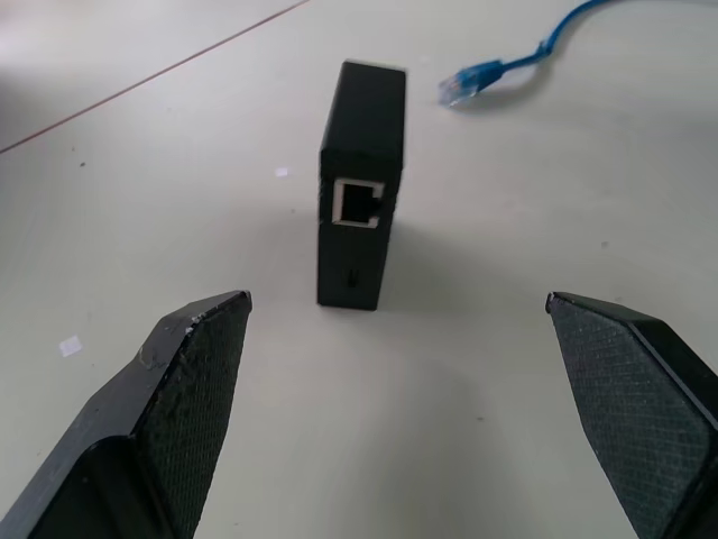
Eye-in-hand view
Question: Depth order question: does the point at (177, 321) come after the point at (211, 62) going away from the camera? Return a boolean.
Answer: false

Question: Between the point at (215, 64) and the point at (377, 210), which is at greater depth?
Answer: the point at (215, 64)

Question: Estimate, in the real 3D scene, the distance from the point at (448, 271) to the point at (377, 210). [millimeters] No need to be exact.
Answer: around 46 mm

Question: How distant is the point at (177, 321) from the point at (215, 64), in millimeters? No need to be exact.
Answer: around 200 mm

Question: Let me know the depth of the point at (448, 271). [millimeters] No need to be exact.
Answer: around 146 mm

Question: distance from camera to the point at (178, 365), in millimeters? No need to be exact.
Answer: around 65 mm

Question: What's the distance to the point at (68, 340) from the camera position, in millimeters? No need to be exact.
Answer: around 130 mm

